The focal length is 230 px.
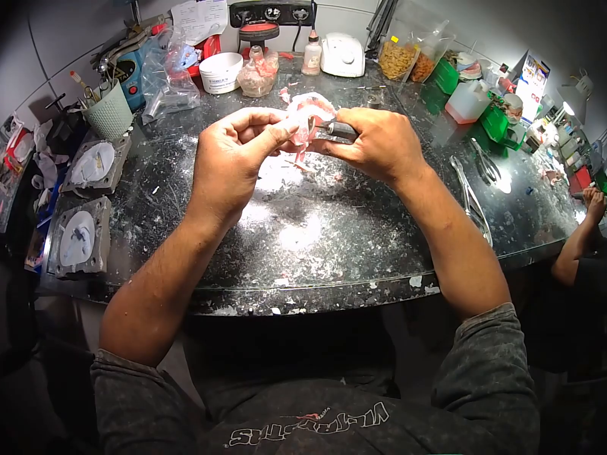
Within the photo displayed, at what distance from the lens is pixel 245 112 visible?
0.206 meters

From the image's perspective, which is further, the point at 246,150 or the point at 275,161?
the point at 275,161

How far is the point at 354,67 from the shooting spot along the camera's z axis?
43.4 centimetres

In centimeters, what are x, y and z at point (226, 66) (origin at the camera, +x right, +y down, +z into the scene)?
(-15.5, -31.1, 35.7)

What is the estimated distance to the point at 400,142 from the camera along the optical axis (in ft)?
0.781

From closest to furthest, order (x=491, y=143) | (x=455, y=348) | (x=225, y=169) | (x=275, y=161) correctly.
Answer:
(x=225, y=169)
(x=455, y=348)
(x=275, y=161)
(x=491, y=143)

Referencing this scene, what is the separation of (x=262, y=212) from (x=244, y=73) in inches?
10.81

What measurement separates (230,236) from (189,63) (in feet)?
1.327

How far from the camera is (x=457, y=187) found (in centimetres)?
36.9

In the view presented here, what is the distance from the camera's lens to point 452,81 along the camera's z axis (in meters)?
0.459

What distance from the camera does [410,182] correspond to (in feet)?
0.818

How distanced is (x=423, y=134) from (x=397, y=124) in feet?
0.744

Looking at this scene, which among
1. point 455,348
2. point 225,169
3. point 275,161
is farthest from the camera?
point 275,161

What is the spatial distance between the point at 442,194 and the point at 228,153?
0.238 meters

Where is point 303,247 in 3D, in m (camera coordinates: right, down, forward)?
(0.000, 0.025, 0.296)

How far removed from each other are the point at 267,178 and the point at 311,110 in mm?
134

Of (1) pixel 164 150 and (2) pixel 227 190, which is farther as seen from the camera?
(1) pixel 164 150

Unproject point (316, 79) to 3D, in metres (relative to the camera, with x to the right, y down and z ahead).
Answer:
(0.026, -0.341, 0.460)

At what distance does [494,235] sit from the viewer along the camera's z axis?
0.332 meters

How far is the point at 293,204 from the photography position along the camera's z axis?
31.7 centimetres

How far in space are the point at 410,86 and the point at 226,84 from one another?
462 mm

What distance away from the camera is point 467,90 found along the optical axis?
0.384m

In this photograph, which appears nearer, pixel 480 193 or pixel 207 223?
pixel 207 223
